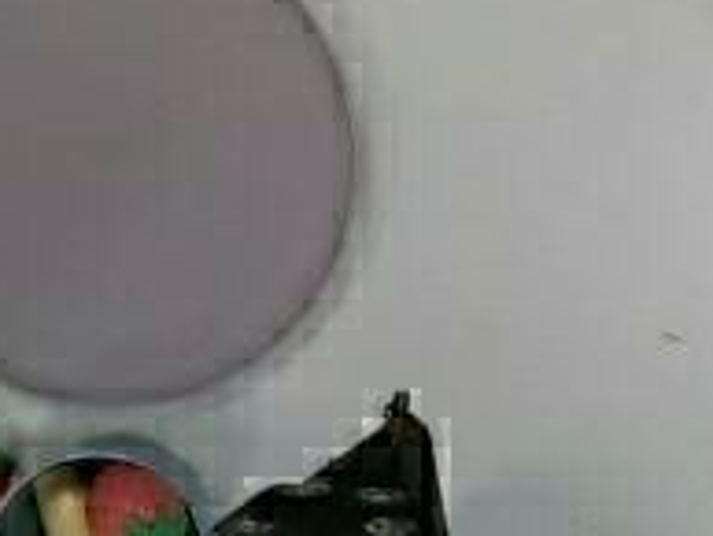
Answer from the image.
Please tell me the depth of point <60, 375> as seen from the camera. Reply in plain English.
The depth is 493 millimetres.
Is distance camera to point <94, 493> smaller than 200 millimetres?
No.
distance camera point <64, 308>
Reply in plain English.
495 millimetres.
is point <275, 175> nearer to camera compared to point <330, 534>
No.
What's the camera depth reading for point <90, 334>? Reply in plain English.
That's 495 millimetres.
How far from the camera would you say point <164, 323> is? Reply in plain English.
Around 497 millimetres.
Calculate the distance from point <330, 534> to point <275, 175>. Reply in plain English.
386 millimetres or so.
